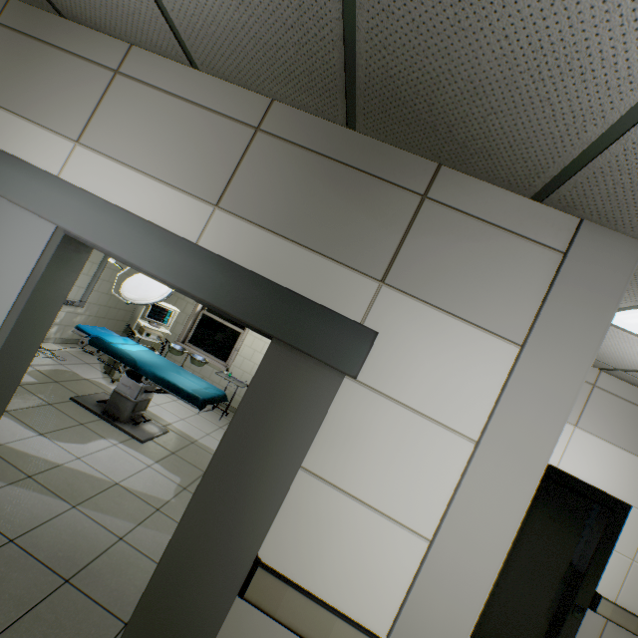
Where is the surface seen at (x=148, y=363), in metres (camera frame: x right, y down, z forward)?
(-2.26, 0.59, 4.22)

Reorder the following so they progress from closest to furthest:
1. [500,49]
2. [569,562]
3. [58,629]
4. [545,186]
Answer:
[500,49] → [545,186] → [58,629] → [569,562]

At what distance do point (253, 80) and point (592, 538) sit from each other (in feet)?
17.0

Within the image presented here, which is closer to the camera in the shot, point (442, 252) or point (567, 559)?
point (442, 252)

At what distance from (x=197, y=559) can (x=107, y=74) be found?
9.08 feet

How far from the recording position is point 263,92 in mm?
1764

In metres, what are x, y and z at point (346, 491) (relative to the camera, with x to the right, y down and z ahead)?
(0.13, 0.83, 1.53)

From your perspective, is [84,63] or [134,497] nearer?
[84,63]

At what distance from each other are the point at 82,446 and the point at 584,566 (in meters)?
5.52

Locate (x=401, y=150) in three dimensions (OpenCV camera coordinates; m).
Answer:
(0.44, -0.90, 1.69)

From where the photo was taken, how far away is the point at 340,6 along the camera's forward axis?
3.67 feet

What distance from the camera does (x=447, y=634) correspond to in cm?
140

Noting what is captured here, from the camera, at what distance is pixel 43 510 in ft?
8.33

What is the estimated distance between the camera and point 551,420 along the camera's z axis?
144 centimetres

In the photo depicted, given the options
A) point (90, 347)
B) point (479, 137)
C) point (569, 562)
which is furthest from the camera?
point (90, 347)

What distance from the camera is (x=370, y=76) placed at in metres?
1.33

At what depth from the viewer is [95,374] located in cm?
529

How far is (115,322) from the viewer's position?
6.83 metres

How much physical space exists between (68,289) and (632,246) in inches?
122

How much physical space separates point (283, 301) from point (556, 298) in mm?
1291

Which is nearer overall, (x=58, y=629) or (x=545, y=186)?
(x=545, y=186)

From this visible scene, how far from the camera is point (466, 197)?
163 centimetres

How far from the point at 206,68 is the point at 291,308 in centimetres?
148
